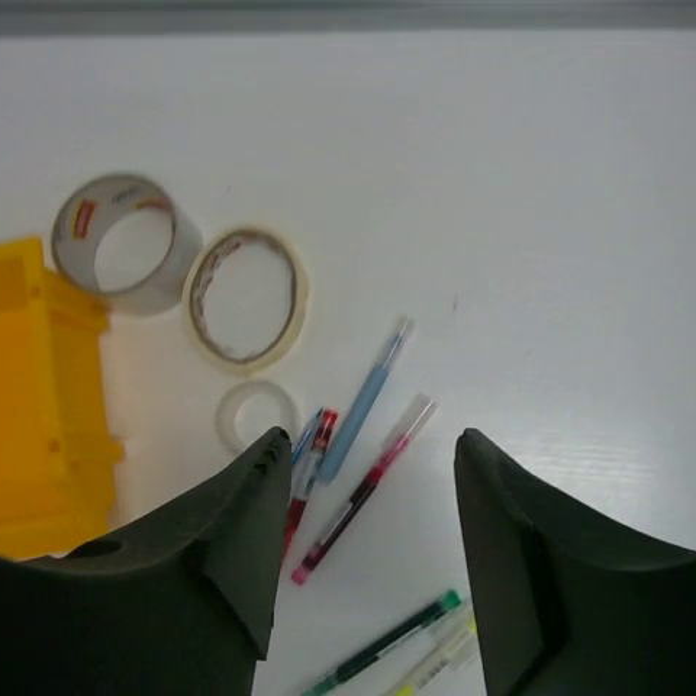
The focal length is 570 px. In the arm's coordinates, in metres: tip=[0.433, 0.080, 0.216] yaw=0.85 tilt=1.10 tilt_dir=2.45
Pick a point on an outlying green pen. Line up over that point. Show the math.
Outlying green pen: pixel (448, 602)
Going straight down, the gripper lands at: (397, 477)
Offset right in the picture ≈ 0.029 m
Offset up in the picture ≈ -0.073 m
Picture right, in the arm's axes = (cos(yaw), sin(yaw)) = (cos(0.85), sin(0.85)) = (0.660, 0.751)
Picture up, in the arm's axes = (-sin(yaw), cos(yaw)) = (-0.751, 0.660)
Move = offset right × picture right + offset up × picture up = 0.029 × (0.660, 0.751) + (-0.073) × (-0.751, 0.660) = (0.074, -0.026) m
Goal = tip + move = (0.433, 0.080) + (0.074, -0.026) = (0.507, 0.054) m
Distance to move = √(0.074² + (-0.026)²) = 0.078 m
Lined up before the move (within 0.02 m)? 0.078 ≥ 0.02, so no
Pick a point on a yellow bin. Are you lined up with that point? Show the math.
Yellow bin: pixel (13, 450)
Going straight down, the gripper lands at: (397, 477)
Offset right in the picture ≈ -0.250 m
Offset up in the picture ≈ 0.019 m
Picture right, in the arm's axes = (cos(yaw), sin(yaw)) = (cos(0.85), sin(0.85)) = (0.660, 0.751)
Picture up, in the arm's axes = (-sin(yaw), cos(yaw)) = (-0.751, 0.660)
Move = offset right × picture right + offset up × picture up = -0.250 × (0.660, 0.751) + 0.019 × (-0.751, 0.660) = (-0.179, -0.175) m
Goal = tip + move = (0.433, 0.080) + (-0.179, -0.175) = (0.254, -0.095) m
Distance to move = √((-0.179)² + (-0.175)²) = 0.250 m
Lined up (within 0.02 m)? 0.250 ≥ 0.02, so no
